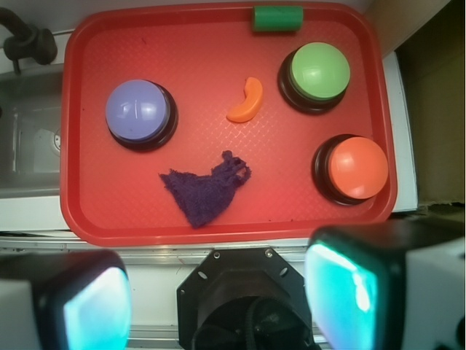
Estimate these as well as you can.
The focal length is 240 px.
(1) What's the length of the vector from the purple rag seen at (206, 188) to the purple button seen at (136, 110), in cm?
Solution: It's about 11.8 cm.
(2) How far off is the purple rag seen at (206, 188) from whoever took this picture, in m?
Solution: 0.280 m.
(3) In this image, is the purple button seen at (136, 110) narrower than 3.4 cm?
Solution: Nope
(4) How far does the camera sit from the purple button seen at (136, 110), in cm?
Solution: I'd estimate 26.8 cm.
